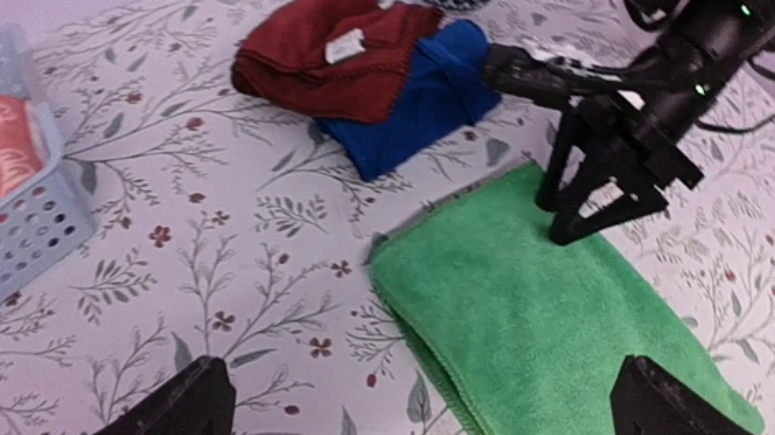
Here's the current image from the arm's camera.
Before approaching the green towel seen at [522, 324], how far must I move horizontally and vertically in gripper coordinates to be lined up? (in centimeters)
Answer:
right by 6.0 centimeters; down by 12.2 centimeters
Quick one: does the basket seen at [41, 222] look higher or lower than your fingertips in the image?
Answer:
higher
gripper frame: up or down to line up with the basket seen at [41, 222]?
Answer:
down
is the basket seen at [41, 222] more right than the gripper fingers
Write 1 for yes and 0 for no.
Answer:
0
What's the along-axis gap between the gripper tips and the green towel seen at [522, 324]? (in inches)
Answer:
around 5.3 inches
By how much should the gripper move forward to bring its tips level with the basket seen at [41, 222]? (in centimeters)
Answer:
around 11.8 centimeters
